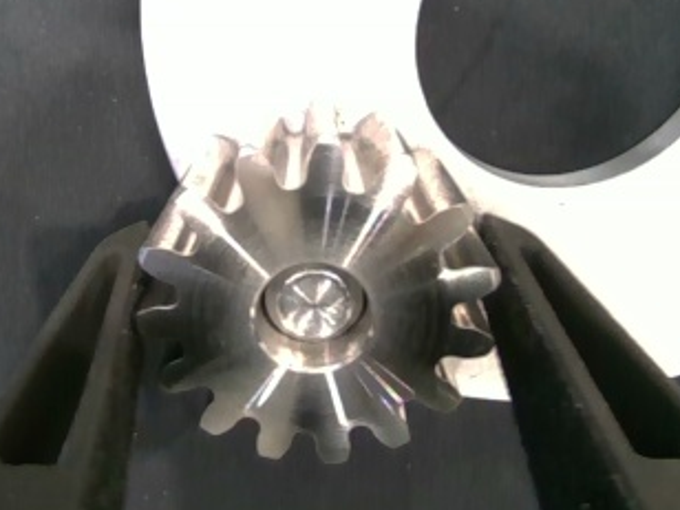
The width across the larger gear at (316, 312) works out to 47 millimetres.
Looking through the camera, the larger gear at (316, 312) is about 100 millimetres away.
